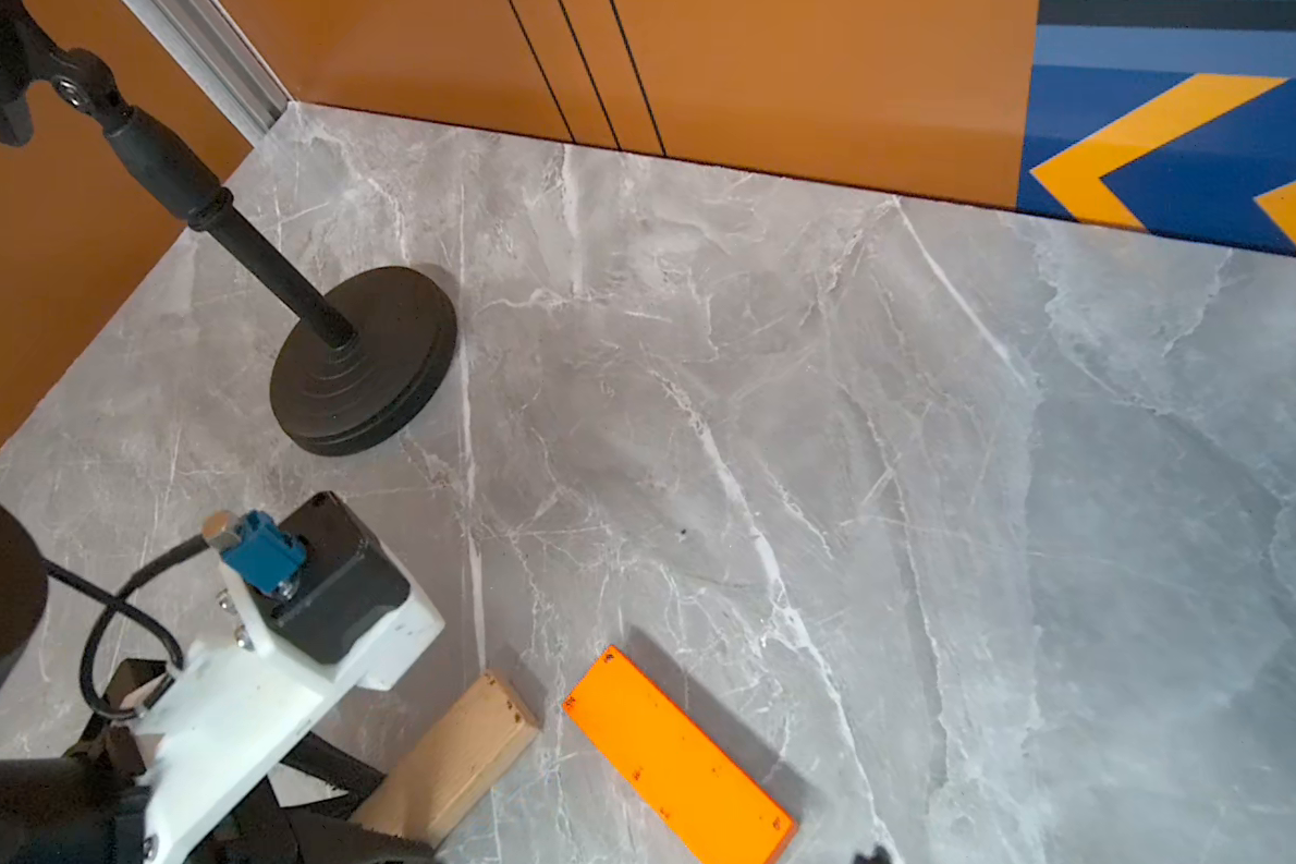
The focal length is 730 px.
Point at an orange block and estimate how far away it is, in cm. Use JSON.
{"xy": [687, 778], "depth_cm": 24.8}
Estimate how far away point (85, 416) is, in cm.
49.6
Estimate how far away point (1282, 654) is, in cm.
22.2
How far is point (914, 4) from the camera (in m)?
0.29
